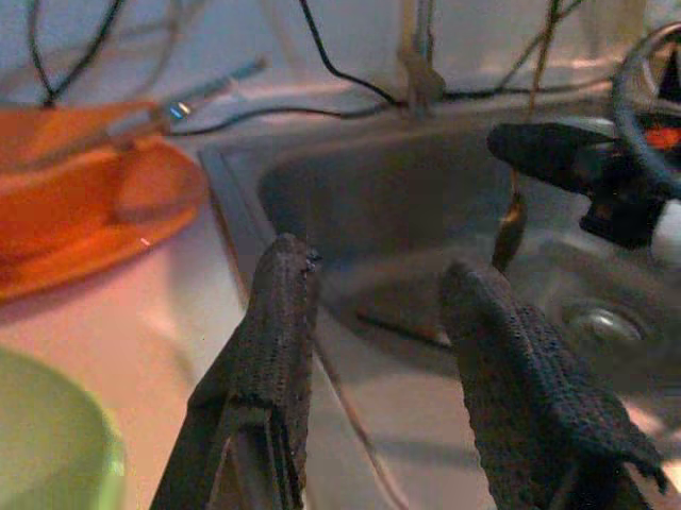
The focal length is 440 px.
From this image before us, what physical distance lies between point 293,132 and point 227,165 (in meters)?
0.11

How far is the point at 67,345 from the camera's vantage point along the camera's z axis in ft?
0.60

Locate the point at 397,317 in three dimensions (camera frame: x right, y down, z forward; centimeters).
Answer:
(5.9, 6.7, 45.8)

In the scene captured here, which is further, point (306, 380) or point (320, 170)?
point (320, 170)

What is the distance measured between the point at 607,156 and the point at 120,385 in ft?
0.72

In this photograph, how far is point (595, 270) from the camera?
0.54 metres

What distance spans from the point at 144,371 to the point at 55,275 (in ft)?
0.27

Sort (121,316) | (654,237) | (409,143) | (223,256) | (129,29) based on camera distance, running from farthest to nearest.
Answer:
(409,143), (129,29), (223,256), (121,316), (654,237)

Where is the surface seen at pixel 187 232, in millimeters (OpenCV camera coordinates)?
(-99, -14, 274)

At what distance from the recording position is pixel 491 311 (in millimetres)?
79

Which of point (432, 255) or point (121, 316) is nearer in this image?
point (121, 316)

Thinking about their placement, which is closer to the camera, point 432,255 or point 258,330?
point 258,330

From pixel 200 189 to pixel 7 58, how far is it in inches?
8.54

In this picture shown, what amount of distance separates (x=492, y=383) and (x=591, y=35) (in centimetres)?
69.5

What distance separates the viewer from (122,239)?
249 mm

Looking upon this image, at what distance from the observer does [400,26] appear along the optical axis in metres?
0.49

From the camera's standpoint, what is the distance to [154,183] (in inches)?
11.66

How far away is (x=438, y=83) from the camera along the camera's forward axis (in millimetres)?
445

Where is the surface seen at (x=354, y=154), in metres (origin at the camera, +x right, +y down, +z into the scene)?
(0.013, -0.103, 0.443)

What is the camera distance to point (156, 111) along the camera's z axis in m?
0.27

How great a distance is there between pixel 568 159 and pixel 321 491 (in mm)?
173

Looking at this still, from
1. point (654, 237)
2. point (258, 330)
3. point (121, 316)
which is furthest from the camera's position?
point (121, 316)

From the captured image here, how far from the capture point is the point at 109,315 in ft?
0.67
